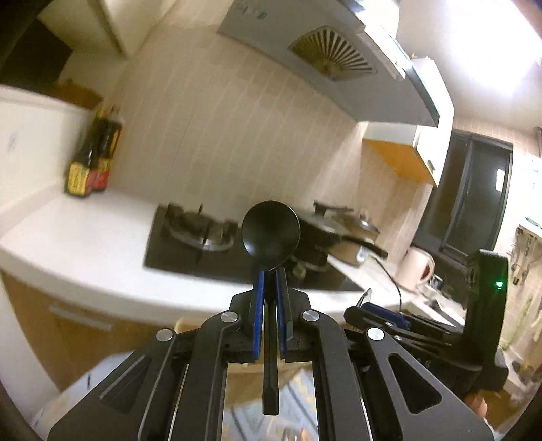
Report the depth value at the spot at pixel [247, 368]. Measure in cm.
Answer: 20.0 centimetres
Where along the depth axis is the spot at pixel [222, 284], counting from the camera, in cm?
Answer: 40.7 centimetres
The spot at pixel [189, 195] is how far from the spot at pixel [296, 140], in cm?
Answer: 54.3 centimetres
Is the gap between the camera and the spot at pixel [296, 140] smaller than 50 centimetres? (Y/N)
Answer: N
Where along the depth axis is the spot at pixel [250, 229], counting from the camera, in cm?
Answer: 13.2 centimetres
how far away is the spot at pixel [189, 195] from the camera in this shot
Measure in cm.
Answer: 80.4 centimetres
